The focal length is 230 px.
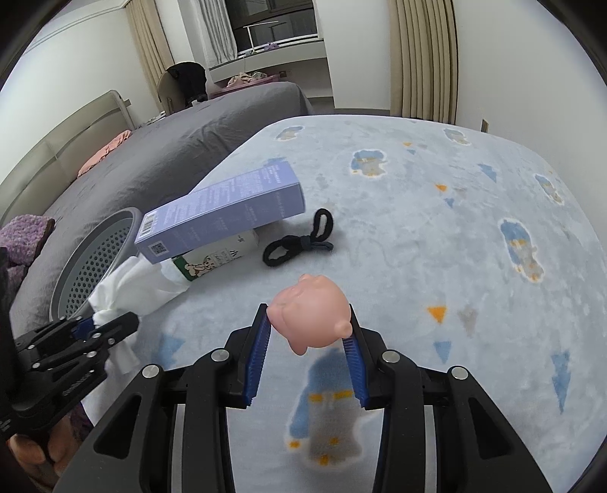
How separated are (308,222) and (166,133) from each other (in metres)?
0.876

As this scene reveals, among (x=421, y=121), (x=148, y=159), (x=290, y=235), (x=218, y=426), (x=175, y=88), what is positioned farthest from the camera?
(x=175, y=88)

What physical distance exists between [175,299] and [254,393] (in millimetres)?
170

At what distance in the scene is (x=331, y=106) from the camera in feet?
6.540

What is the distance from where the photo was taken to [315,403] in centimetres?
13.0

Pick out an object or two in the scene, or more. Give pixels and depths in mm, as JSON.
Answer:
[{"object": "pink pig toy", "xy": [309, 315], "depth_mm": 93}, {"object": "blanket", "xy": [474, 246], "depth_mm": 182}]

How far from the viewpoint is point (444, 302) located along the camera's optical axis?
156 mm

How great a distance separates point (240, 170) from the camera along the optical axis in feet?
1.153

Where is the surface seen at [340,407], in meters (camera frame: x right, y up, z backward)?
(0.022, -0.094, -0.125)

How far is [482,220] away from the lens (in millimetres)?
200

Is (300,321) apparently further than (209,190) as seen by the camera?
No

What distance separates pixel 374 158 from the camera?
1.013ft

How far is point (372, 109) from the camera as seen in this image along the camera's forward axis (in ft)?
5.425

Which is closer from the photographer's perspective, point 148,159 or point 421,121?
point 421,121

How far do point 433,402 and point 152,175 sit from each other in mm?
685

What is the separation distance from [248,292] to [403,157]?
288 mm

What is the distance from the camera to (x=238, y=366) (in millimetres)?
76

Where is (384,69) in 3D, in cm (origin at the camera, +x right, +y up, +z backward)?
(62.8, 150.3, -131.3)
